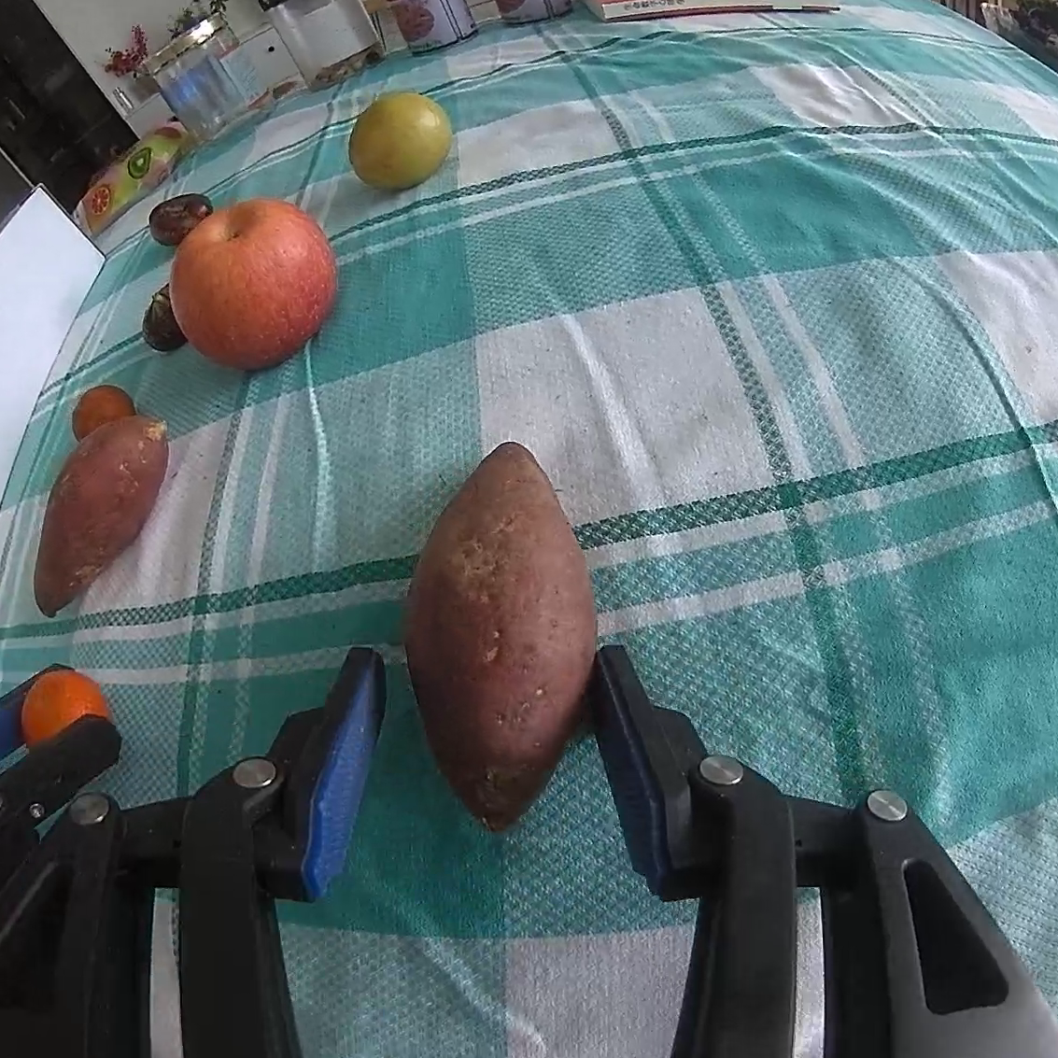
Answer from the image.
How wide is the reddish-brown sweet potato, for grasping purposes?
3.8 centimeters
the depth at the yellow-green fruit?
21.9 centimeters
How far off is the reddish-brown sweet potato from whoever took this picture?
10.3 centimeters
